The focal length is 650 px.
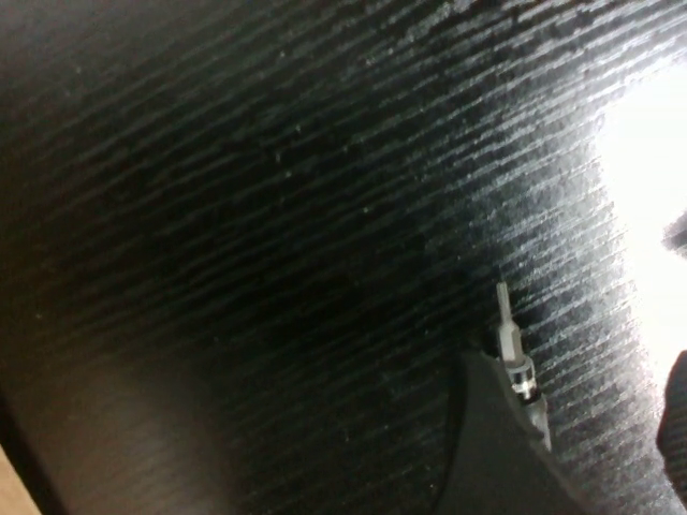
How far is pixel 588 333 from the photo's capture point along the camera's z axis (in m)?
0.154

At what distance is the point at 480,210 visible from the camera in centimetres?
14.3

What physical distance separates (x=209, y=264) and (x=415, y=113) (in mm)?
54

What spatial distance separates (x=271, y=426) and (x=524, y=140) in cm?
8.5

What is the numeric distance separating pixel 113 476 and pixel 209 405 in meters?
0.027

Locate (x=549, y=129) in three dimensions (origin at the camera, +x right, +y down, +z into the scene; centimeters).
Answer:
(4.5, -3.1, 14.2)

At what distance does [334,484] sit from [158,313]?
5.7 centimetres

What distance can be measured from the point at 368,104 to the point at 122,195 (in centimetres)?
5.4

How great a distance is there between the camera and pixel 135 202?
135mm

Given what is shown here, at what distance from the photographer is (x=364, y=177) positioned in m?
0.139

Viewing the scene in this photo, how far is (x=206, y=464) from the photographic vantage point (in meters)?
0.150

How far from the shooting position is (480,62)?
136 millimetres

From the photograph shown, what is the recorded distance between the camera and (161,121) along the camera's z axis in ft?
0.432

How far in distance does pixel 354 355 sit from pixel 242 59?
6.8cm

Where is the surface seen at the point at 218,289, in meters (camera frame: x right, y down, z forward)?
(-0.026, 0.004, 0.141)

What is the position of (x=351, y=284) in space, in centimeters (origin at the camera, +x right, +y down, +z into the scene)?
(0.3, 0.3, 14.4)

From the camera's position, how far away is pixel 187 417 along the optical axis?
147 millimetres

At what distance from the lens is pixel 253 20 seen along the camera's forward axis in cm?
12.8
